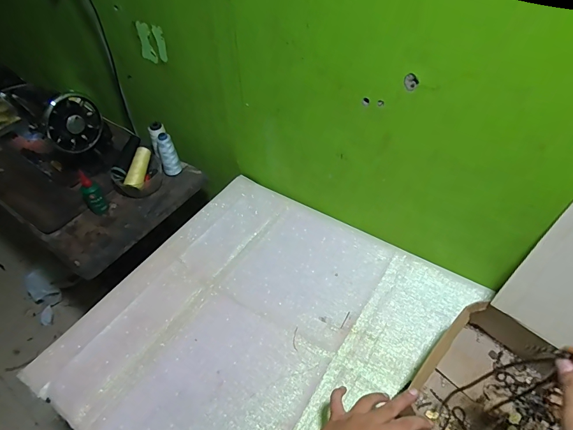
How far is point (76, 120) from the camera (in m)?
0.808
